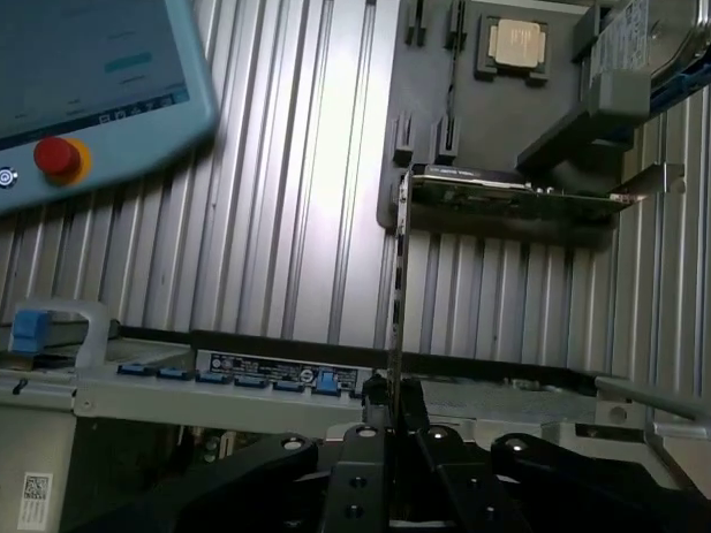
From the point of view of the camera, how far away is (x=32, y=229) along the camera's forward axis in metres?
0.383

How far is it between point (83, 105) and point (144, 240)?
0.117 metres

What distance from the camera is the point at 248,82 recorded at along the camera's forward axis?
1.326 ft

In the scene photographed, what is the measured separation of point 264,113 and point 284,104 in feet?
0.063

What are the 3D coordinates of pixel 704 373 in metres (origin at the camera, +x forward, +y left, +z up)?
(0.386, -0.301, -0.092)

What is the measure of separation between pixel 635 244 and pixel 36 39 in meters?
0.539

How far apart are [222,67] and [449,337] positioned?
1.025 feet

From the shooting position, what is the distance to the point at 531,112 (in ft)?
1.309

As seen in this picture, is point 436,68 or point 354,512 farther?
point 436,68

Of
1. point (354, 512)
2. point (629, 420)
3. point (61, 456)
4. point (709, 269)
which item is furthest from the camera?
point (709, 269)

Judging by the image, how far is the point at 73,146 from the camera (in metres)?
0.348

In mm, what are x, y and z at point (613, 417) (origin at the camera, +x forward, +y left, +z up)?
(235, -135, -79)

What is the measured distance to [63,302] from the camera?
0.818 feet

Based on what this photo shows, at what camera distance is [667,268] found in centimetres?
39.7

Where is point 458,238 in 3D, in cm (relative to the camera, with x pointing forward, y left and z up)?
(39.7, -8.9, 2.4)

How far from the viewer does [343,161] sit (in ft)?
1.310

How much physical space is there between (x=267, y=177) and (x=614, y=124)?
26.4cm

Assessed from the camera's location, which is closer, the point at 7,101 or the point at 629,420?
the point at 629,420

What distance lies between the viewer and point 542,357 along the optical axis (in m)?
0.386

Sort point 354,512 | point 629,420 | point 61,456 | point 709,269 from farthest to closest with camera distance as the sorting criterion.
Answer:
point 709,269
point 629,420
point 61,456
point 354,512

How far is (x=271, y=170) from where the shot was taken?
1.300 ft

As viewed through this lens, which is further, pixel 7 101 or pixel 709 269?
pixel 709 269

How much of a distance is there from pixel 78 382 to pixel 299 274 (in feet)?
0.653
